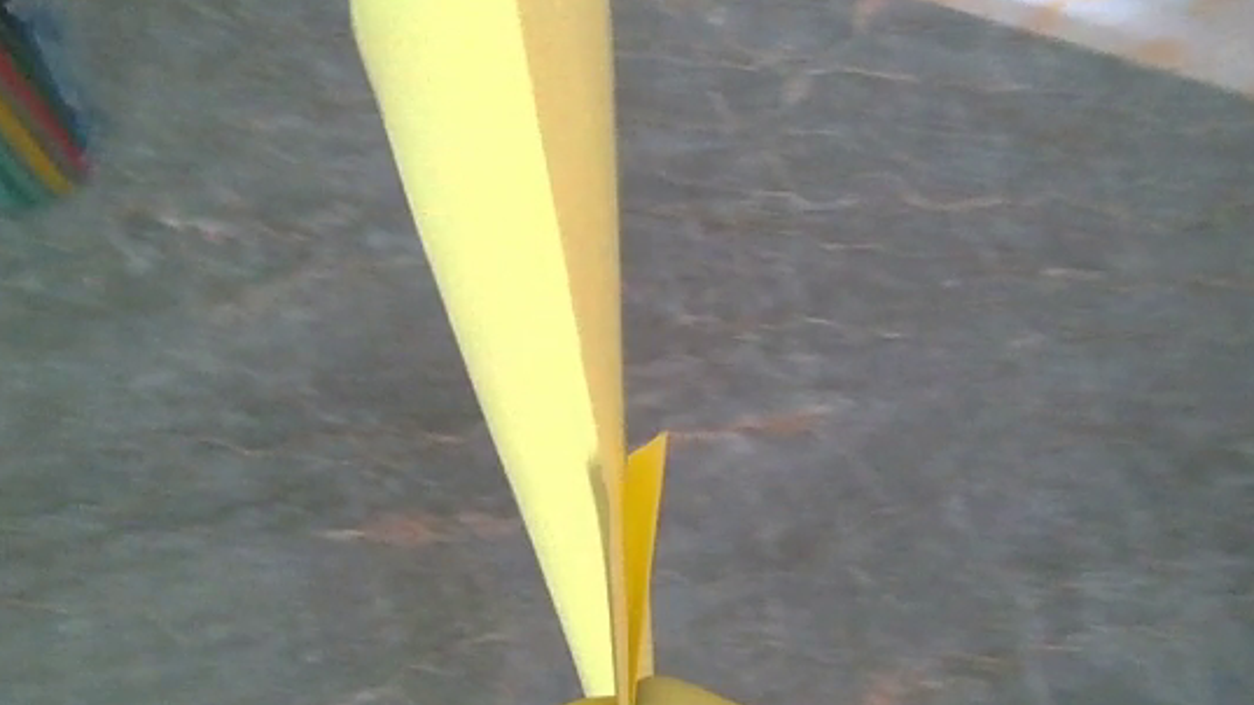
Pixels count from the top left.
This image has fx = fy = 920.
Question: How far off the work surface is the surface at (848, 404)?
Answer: It's 0.0 in up.

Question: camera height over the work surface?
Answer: The camera is at 11.4 in.

